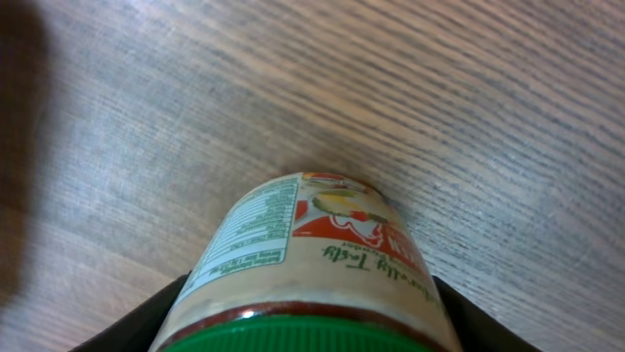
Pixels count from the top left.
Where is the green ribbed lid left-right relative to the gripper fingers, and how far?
Left: 0.4 cm

